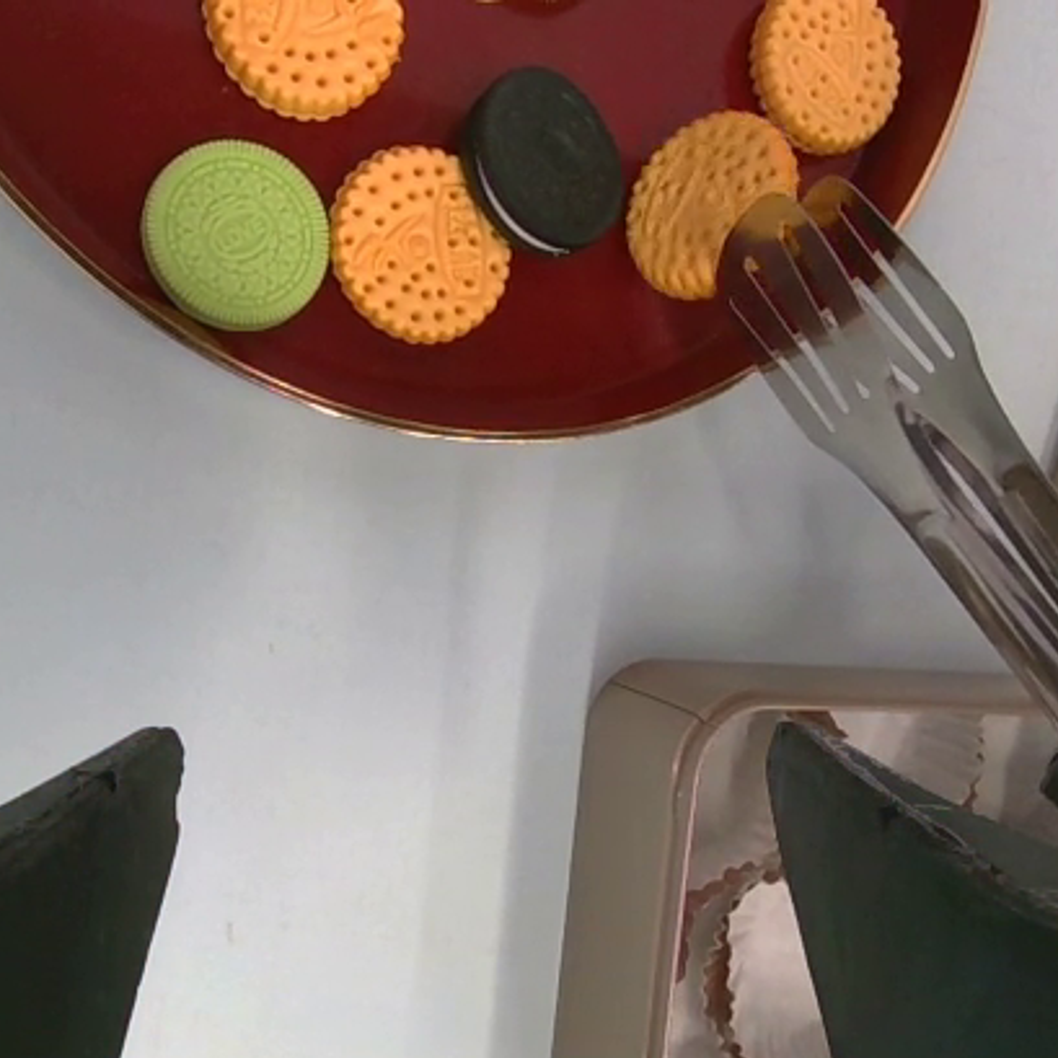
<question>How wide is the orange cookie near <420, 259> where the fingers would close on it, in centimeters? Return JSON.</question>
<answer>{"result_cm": 4.1}</answer>
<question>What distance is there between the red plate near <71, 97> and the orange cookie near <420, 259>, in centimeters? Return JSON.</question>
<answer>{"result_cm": 8.9}</answer>
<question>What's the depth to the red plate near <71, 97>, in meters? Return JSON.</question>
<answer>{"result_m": 0.234}</answer>
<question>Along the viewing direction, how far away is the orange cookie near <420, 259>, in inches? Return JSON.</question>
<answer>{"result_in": 10.0}</answer>
